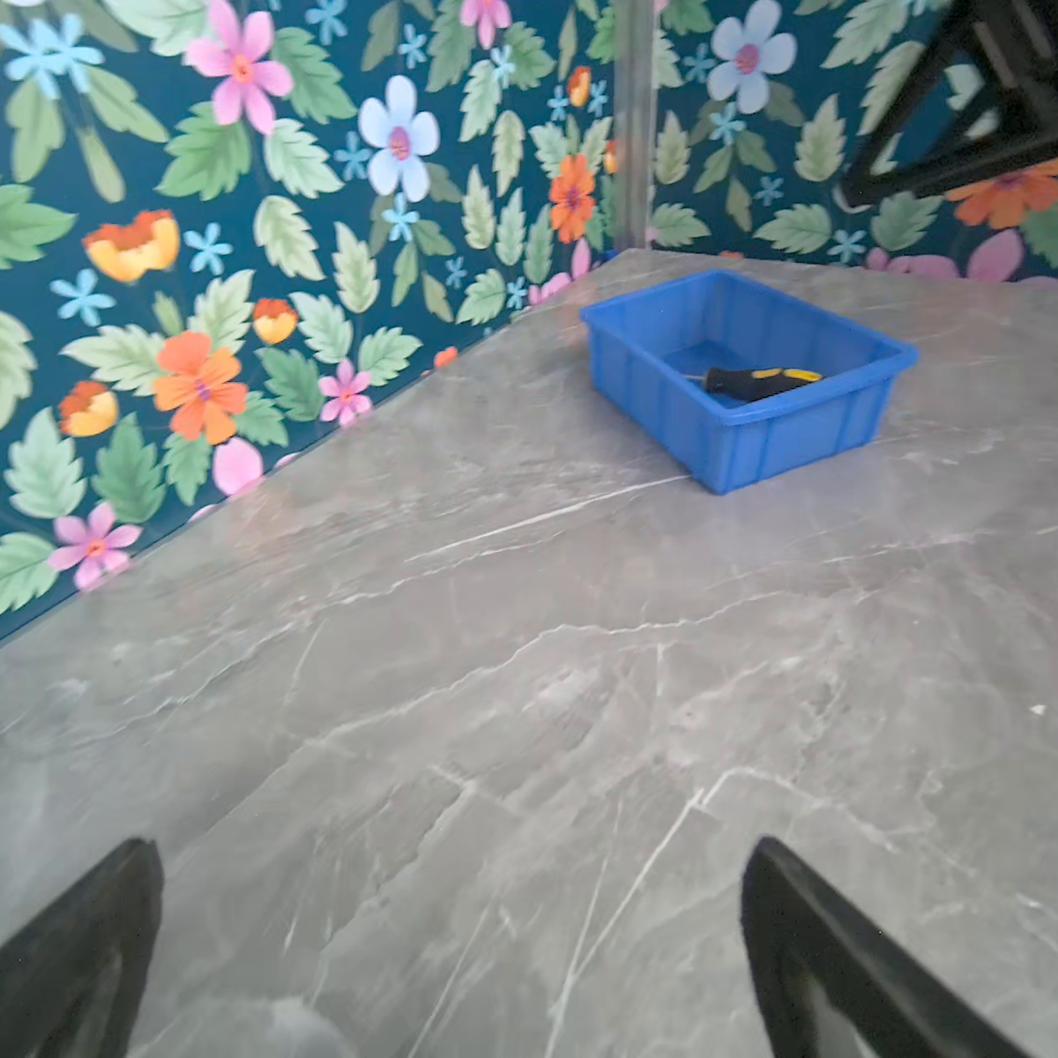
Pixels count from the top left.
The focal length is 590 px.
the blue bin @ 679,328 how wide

about 21 centimeters

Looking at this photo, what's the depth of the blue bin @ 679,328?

about 53 centimeters

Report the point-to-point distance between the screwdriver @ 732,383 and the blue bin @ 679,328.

about 10 centimeters

